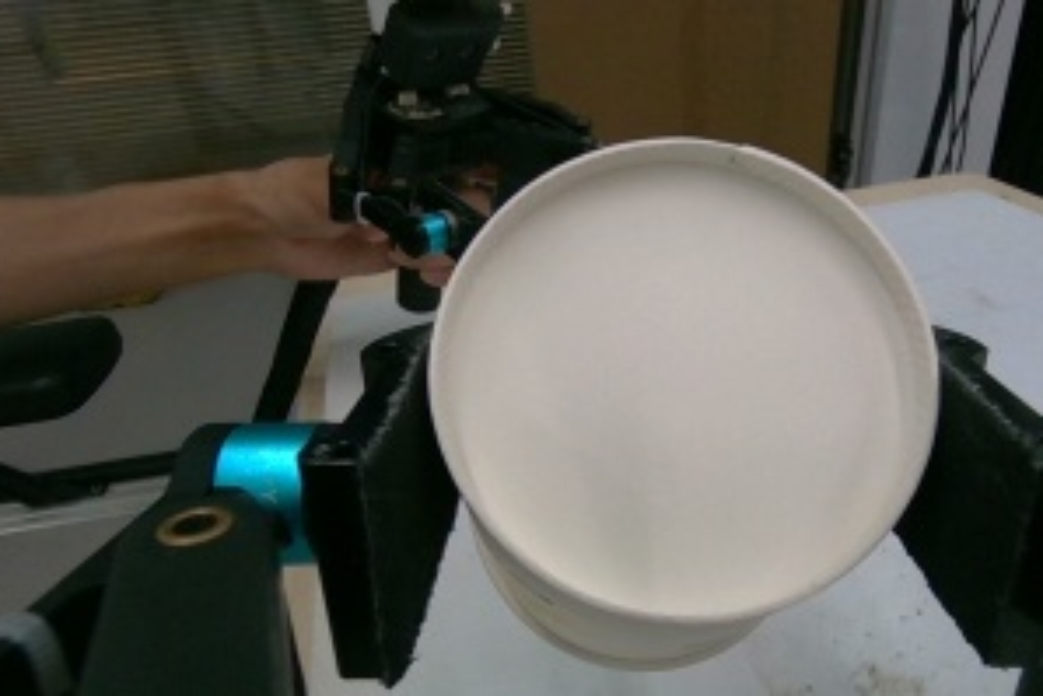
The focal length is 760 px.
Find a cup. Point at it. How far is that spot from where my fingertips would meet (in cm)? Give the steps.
Where the fingertips would meet: pixel (663, 477), depth ≈ 11.2 cm
Cup: pixel (684, 375), depth ≈ 9.4 cm
Forward = object depth - fingertip depth = 9.4 - 11.2 = -1.8 cm
Right of the fingertips ≈ 0.1 cm
Down from the fingertips ≈ -1.4 cm
Total distance = √(forward² + right² + down²) = √((-1.8)² + 0.1² + (-1.4)²) = 2.3 cm
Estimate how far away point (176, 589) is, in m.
0.063
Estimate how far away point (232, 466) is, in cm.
8.3
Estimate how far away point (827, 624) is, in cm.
25.3
